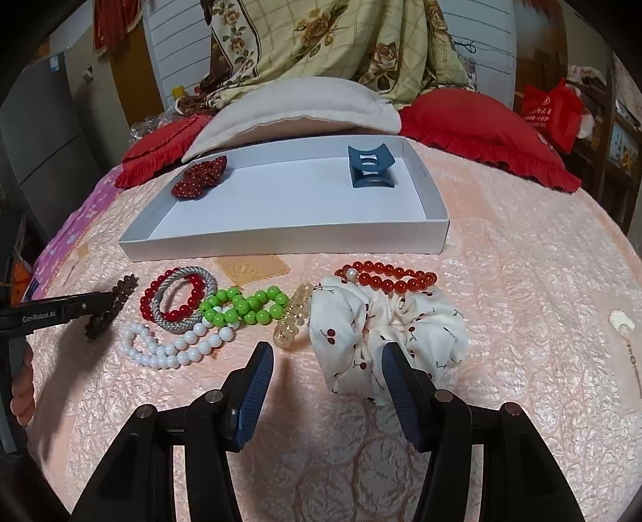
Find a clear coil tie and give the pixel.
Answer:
[293,317]

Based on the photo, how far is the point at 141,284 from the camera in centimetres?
20.3

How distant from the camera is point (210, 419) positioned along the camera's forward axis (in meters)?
0.062

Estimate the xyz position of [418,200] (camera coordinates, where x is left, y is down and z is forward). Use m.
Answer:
(-0.099, -0.088, 0.233)

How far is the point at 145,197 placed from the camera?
35.5 centimetres

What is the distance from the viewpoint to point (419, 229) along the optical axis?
0.167 metres

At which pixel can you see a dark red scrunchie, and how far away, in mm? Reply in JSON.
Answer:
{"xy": [201, 177], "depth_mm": 287}

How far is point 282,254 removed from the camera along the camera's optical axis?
0.659ft

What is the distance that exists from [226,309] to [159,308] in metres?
0.064

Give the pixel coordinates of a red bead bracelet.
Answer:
[173, 297]

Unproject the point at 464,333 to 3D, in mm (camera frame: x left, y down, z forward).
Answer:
(-72, 25, 111)

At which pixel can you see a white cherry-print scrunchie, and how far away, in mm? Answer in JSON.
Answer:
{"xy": [381, 321], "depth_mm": 128}

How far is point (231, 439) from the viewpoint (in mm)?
61

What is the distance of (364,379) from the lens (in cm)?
11.1

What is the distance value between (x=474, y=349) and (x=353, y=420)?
8.6 cm

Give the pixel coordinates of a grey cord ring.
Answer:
(183,324)

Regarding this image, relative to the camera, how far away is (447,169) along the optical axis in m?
0.280

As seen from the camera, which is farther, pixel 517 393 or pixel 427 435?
pixel 517 393

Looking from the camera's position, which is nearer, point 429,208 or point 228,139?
point 429,208

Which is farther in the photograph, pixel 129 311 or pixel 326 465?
pixel 129 311

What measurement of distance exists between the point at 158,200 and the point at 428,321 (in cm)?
34.7

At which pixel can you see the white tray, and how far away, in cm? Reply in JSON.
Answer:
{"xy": [281, 241], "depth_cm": 18.8}

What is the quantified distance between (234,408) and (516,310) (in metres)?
0.186
